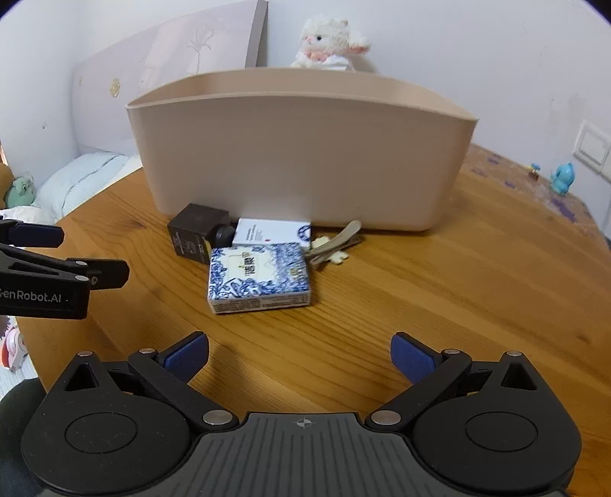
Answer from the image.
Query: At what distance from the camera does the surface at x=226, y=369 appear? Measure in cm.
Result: 15.7 cm
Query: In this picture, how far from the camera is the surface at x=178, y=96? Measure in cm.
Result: 26.5 cm
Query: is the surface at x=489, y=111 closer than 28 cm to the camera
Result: nope
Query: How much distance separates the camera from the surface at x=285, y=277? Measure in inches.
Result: 7.1 in
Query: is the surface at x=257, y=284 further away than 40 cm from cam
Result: nope
